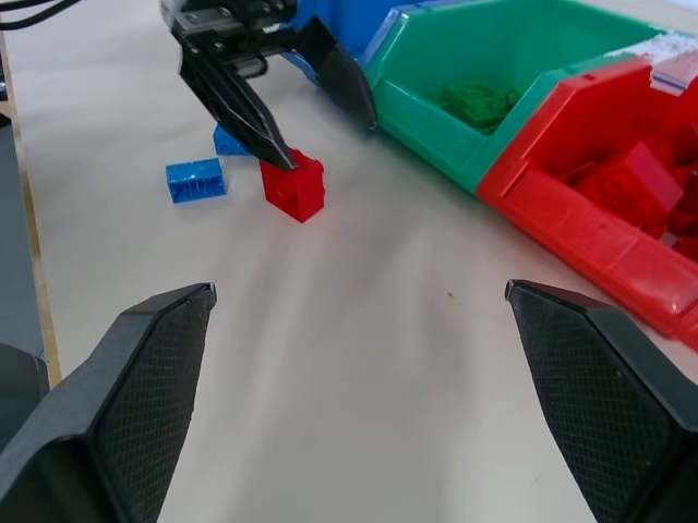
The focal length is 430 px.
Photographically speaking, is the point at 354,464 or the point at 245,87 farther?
the point at 245,87

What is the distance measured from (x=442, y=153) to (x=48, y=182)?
0.774 feet

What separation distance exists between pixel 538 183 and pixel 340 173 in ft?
0.39

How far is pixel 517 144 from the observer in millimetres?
215

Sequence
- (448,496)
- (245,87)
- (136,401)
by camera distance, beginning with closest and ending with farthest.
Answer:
(136,401) < (448,496) < (245,87)

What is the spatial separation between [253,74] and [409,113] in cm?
9.5

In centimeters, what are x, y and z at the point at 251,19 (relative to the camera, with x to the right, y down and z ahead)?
(-4.7, -12.4, 21.9)

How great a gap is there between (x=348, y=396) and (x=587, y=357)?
0.371ft

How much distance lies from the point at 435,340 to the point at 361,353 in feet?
0.11

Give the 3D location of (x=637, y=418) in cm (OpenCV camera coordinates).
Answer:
(4.2, 2.3, 6.1)

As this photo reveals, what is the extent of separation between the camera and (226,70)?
217 mm

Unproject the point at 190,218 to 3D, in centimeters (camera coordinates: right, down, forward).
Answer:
(-8.6, -2.4, 24.3)

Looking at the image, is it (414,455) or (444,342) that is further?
(444,342)

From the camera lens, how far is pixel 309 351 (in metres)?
0.18

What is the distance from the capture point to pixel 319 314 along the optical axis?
0.20 metres

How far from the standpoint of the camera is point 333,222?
243 mm

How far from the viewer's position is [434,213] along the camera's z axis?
250mm

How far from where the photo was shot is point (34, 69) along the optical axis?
37.1 cm

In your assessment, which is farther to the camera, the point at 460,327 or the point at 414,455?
the point at 460,327

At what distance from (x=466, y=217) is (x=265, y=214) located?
0.378ft

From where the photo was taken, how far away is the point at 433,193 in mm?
262

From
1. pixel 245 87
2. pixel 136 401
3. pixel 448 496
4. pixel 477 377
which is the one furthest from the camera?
pixel 245 87

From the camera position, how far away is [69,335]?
7.34 inches
